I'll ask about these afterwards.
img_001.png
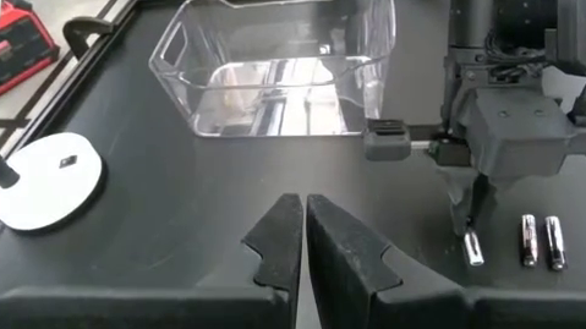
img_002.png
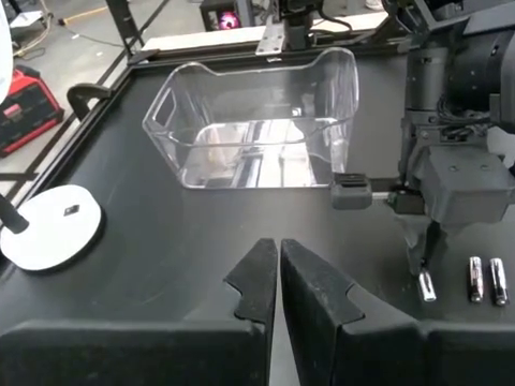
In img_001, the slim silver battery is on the right.
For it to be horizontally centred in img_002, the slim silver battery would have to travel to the left.
